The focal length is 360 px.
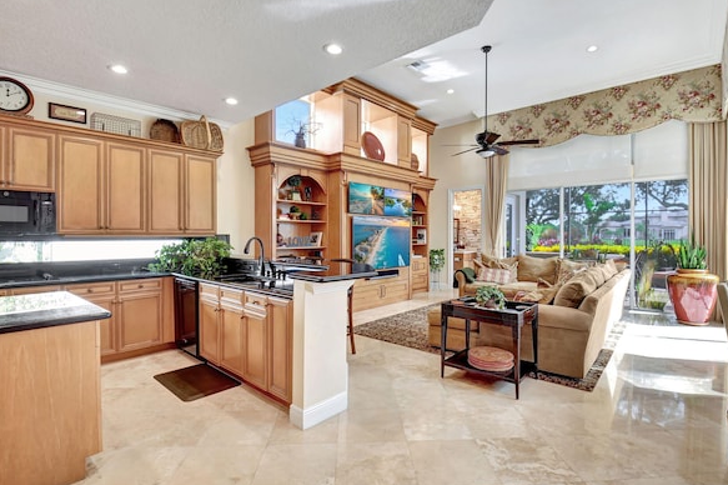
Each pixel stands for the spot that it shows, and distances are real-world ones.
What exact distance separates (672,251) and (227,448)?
6995 mm

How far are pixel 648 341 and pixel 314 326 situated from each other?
14.2 ft

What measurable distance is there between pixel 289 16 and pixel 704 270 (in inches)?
252

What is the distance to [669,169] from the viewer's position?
5715 millimetres

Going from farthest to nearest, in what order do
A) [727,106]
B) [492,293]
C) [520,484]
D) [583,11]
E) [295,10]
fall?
1. [727,106]
2. [583,11]
3. [492,293]
4. [295,10]
5. [520,484]

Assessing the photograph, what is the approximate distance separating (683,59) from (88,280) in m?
8.19

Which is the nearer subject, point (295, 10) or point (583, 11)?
point (295, 10)

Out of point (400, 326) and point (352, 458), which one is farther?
point (400, 326)

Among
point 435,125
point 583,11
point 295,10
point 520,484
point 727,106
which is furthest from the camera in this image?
point 435,125

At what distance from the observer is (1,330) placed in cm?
178

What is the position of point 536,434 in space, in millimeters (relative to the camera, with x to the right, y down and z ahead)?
(1140, 1264, 2391)

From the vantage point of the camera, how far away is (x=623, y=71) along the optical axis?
18.4ft

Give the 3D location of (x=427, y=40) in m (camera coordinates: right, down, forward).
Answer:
(0.50, -1.58, 2.80)

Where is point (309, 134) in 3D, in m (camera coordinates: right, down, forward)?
(-0.90, -1.79, 6.00)

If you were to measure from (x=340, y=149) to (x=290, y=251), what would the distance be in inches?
71.9

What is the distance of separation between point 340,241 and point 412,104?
10.7 feet

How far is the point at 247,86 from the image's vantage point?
3.67m

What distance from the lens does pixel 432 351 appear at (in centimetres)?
406

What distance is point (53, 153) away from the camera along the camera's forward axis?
359 centimetres

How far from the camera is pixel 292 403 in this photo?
8.50ft

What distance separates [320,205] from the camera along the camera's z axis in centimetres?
604

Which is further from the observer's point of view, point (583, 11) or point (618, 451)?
point (583, 11)

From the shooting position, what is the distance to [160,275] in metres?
4.12
